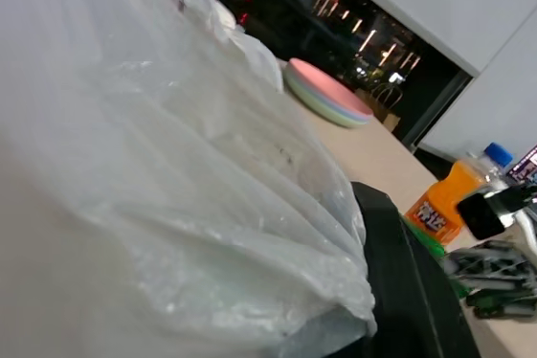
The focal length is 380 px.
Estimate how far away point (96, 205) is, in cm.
6.6
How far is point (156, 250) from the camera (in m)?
0.061
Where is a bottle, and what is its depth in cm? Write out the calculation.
Pixel: (435, 215)
Opposite edges: (424, 231), (503, 148)
Apparent span = √((503 - 424)² + (231 - 148)²) = 115 px
True span ≈ 13.6 cm
Distance = focal length · true span / apparent span = 380 · 13.6 / 115 = 44.9 cm
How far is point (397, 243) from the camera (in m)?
0.065
